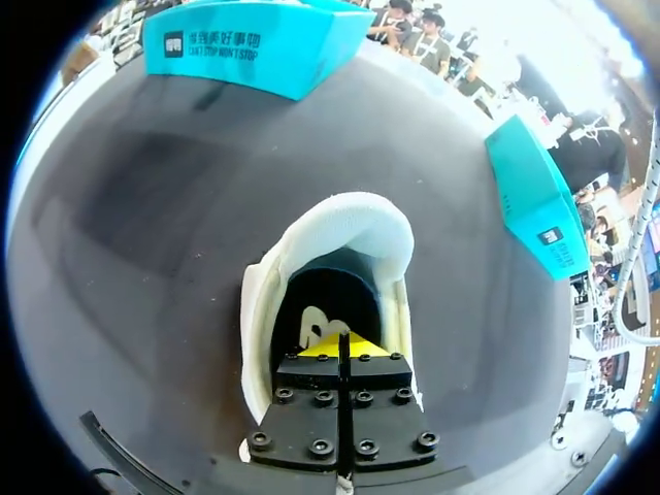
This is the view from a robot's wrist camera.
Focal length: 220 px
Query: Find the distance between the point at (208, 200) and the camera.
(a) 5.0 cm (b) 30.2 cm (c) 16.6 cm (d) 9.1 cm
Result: (c)
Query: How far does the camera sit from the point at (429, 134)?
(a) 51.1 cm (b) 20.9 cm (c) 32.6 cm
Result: (c)
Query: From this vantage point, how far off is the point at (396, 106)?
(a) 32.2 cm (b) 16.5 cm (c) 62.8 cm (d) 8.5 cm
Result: (a)
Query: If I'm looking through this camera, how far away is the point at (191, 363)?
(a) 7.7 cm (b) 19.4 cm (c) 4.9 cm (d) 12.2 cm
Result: (d)
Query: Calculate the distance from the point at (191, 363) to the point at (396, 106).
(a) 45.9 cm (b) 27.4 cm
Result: (a)
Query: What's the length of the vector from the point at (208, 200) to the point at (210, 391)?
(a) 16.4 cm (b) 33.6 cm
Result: (a)
